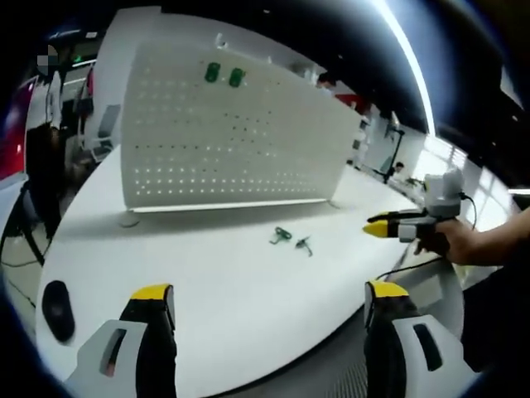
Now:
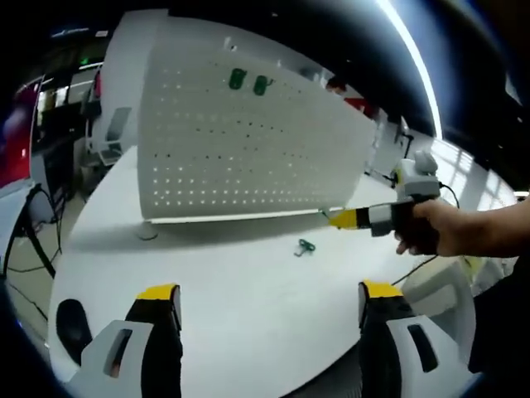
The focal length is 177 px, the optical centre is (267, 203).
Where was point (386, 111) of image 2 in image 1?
[378, 107]
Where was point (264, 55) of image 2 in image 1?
[255, 51]
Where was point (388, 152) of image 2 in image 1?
[379, 148]
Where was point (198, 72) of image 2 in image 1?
[179, 67]
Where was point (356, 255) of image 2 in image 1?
[339, 246]
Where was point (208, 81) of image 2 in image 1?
[188, 75]
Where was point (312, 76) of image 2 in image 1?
[303, 72]
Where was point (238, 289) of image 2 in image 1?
[214, 275]
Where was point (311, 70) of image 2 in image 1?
[302, 66]
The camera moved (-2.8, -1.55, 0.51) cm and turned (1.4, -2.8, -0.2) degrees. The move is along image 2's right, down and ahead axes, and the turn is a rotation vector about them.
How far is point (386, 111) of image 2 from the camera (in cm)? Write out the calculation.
Same point in image 1: (378, 107)
Lens distortion: too large to triangulate
Depth by eye ≈ 335.1 cm
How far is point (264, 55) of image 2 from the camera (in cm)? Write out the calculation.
Same point in image 1: (255, 51)
Lens distortion: too large to triangulate
Depth by eye ≈ 214.4 cm
